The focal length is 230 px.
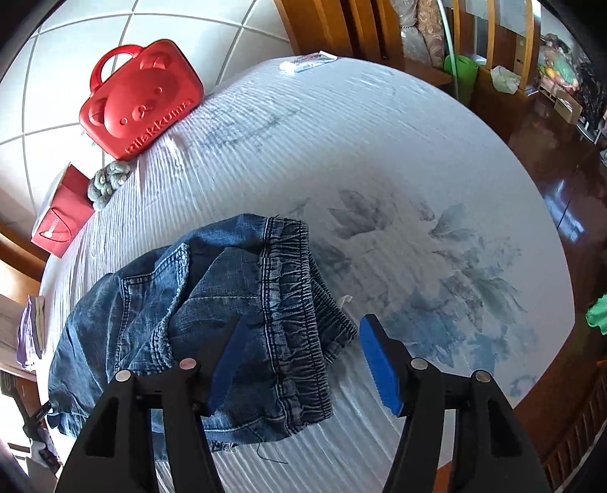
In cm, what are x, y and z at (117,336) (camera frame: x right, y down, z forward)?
(-19.6, 8.5, 18.0)

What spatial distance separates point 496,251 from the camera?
0.537ft

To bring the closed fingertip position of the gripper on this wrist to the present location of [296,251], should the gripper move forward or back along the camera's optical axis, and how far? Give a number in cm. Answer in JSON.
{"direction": "forward", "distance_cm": 3.7}

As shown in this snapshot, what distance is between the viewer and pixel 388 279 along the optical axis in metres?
0.187

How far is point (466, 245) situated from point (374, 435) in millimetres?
183

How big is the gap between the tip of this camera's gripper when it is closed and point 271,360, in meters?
0.035

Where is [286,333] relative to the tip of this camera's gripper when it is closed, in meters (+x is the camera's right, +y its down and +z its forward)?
(-0.011, 0.012, 0.013)

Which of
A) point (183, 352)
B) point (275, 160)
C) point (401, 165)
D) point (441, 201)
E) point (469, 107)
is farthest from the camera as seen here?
point (469, 107)

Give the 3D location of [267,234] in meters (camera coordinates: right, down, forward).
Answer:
(-0.026, -0.017, 0.174)

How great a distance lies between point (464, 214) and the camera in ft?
0.615

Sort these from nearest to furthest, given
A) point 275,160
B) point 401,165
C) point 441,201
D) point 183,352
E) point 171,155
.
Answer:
point 183,352 < point 441,201 < point 401,165 < point 275,160 < point 171,155

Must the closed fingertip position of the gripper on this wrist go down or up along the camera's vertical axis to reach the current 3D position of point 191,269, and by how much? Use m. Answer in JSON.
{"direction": "up", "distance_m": 0.026}

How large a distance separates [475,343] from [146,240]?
42.3 cm

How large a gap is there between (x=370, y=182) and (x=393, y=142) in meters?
0.075

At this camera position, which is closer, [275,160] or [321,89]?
[275,160]

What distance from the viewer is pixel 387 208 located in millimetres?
213

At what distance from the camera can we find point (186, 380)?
0.063 meters

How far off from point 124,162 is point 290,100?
1.409 ft

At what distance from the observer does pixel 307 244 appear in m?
0.170

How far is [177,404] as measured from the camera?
0.170ft

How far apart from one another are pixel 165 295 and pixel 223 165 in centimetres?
21.2

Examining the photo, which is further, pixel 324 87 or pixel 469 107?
pixel 469 107

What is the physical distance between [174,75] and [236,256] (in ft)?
1.655

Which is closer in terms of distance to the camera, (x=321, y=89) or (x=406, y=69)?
(x=321, y=89)

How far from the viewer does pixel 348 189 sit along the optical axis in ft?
0.770

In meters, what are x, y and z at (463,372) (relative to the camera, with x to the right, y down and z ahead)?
(0.131, 0.093, 0.137)

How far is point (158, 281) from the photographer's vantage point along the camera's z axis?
0.652ft
